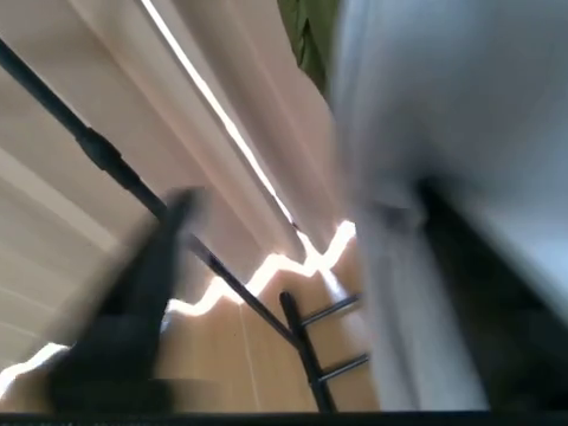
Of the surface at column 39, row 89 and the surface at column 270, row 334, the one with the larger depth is the surface at column 270, row 334.
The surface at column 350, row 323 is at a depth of 42.1 in.
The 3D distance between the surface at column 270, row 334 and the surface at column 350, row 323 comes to 9.5 in.
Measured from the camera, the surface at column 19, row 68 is 15.0 in away.
